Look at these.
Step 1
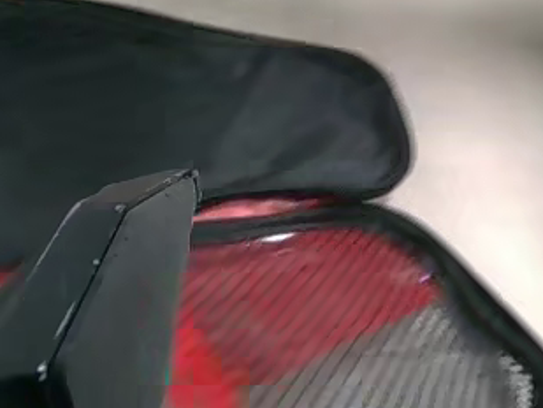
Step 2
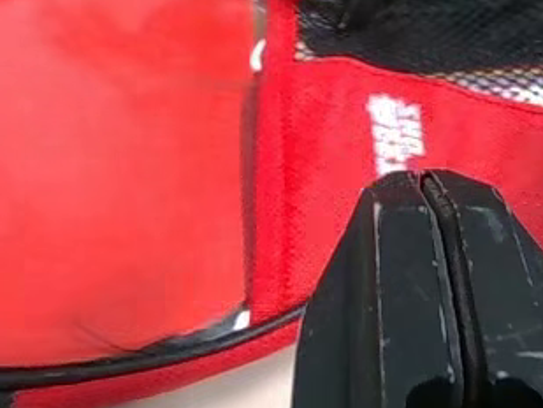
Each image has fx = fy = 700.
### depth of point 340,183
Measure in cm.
20.2 cm

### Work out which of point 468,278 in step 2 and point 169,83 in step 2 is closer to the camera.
point 468,278 in step 2

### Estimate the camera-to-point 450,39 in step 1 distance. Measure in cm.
36.7 cm

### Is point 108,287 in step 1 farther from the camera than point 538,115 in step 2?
no

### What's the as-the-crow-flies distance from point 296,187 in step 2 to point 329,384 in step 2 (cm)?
13.8 cm

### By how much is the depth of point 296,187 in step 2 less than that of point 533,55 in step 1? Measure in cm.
15.7 cm

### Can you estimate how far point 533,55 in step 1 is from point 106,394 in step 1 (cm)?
34.3 cm

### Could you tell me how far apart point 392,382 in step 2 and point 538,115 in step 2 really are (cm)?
19.5 cm

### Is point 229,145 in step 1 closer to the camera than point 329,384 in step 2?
no

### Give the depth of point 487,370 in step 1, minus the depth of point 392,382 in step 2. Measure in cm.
15.9 cm

